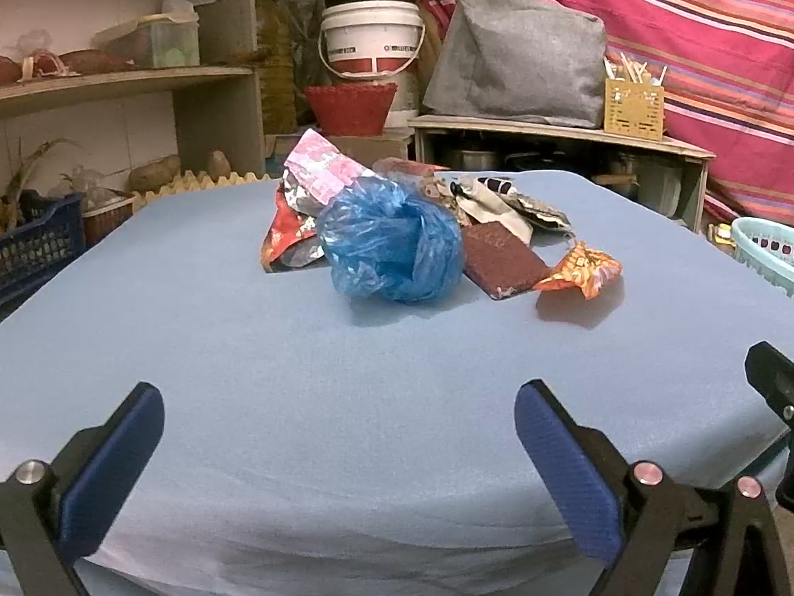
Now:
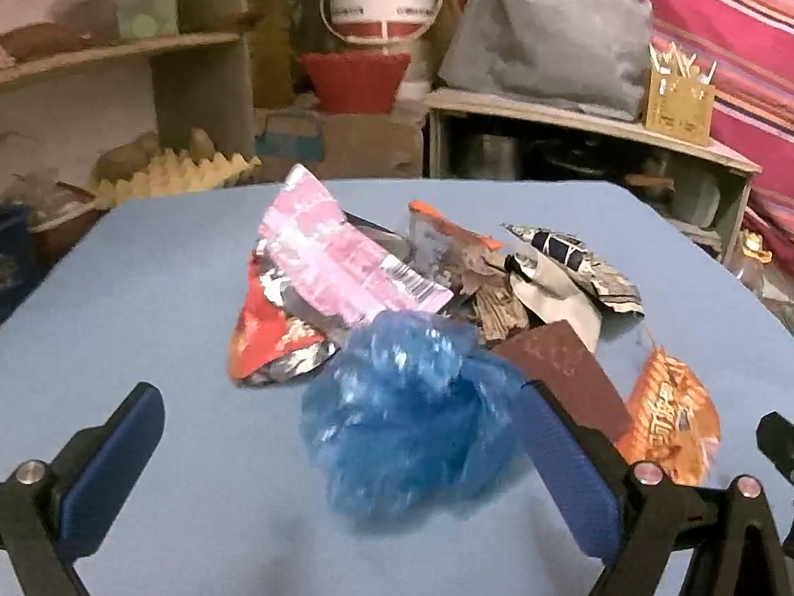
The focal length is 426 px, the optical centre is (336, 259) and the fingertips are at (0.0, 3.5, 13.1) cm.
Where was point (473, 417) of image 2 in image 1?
[417, 226]
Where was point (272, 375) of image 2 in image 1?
[293, 263]
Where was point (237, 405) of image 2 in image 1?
[266, 281]
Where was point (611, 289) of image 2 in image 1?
[535, 206]
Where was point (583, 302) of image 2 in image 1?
[515, 216]
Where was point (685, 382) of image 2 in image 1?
[599, 259]
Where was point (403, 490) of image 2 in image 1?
[378, 273]
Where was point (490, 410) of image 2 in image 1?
[432, 231]
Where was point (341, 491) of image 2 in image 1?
[338, 275]
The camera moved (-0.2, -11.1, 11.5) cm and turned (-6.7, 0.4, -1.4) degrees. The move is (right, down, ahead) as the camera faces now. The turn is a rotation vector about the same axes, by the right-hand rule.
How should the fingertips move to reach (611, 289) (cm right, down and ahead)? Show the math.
Match in image 1: (535, 206)
Lens distortion: too large to triangulate
Depth ≈ 25.6 cm
Right of the camera ≈ 19.4 cm
Down from the camera ≈ 2.1 cm
From the fingertips = (right, down, depth) − fingertips = (19.4, 2.1, 25.6) − (0.0, 3.5, 13.1) = (19.4, -1.4, 12.5) cm
Between the fingers? no
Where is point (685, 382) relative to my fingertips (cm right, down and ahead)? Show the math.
Match in image 1: (599, 259)
Lens distortion: too large to triangulate
Depth ≈ 19.7 cm
Right of the camera ≈ 22.4 cm
Down from the camera ≈ 7.9 cm
From the fingertips = (right, down, depth) − fingertips = (22.4, 7.9, 19.7) − (0.0, 3.5, 13.1) = (22.4, 4.4, 6.6) cm
Between the fingers? no
